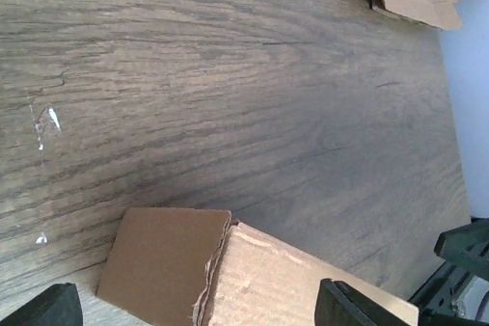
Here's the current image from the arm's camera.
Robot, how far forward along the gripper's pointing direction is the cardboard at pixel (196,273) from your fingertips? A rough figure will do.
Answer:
Approx. 5 centimeters.
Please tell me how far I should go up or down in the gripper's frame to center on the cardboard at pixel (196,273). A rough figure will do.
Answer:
Down by 3 centimeters.
